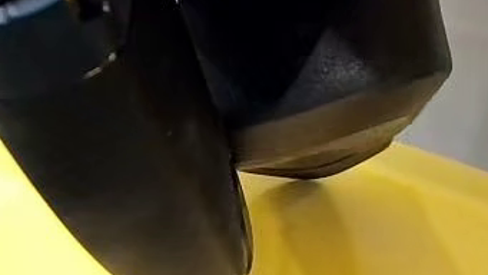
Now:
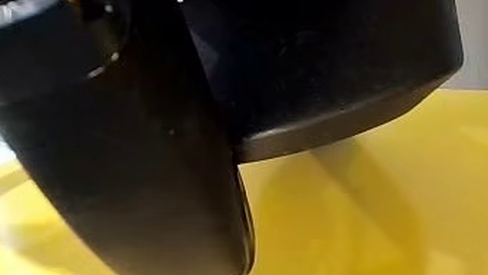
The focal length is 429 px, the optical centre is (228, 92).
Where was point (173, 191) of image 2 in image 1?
on the gripper
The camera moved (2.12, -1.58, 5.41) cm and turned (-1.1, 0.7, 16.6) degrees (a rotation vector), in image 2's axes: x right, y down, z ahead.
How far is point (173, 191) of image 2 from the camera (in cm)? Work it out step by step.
Match in image 1: it moves with the camera, so can't triangulate
Estimated depth ~ 8.0 cm
